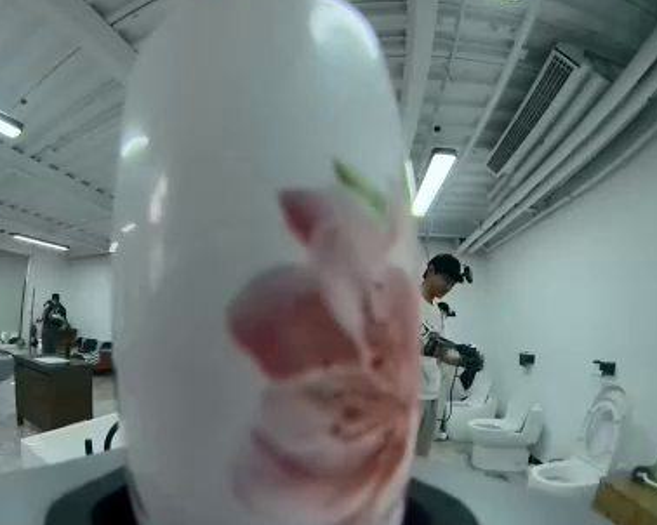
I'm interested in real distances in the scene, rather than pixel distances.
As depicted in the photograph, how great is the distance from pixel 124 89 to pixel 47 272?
196.11 inches

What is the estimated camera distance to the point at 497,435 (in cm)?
190.7

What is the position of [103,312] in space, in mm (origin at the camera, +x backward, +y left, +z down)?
(-3682, 4132, 763)

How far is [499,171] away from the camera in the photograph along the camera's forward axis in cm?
210.0

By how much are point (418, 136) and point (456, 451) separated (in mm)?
2977

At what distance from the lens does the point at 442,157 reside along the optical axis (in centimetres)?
194.0

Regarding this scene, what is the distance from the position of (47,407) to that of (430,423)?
112.37 inches

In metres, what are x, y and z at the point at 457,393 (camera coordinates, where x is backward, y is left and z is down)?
(-3.190, -1.822, 1.674)

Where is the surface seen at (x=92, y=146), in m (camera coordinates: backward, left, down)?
(-1.815, 2.092, -1.216)

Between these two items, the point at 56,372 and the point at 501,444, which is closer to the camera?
the point at 56,372

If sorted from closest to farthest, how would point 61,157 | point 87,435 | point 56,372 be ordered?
point 87,435
point 56,372
point 61,157

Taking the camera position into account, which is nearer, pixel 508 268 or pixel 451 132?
pixel 451 132

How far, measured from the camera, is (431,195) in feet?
8.25

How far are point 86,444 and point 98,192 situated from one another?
3.27 m

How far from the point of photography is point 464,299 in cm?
371.7

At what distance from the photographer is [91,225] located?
332.8 centimetres

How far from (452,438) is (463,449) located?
255 millimetres

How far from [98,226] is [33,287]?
7.683 feet

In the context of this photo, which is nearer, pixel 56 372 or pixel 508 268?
pixel 56 372

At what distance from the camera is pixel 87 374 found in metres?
1.56

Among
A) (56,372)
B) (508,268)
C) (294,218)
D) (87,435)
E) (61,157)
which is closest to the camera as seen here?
(294,218)

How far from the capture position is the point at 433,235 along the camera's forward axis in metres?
3.78

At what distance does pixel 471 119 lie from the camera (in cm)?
191.3
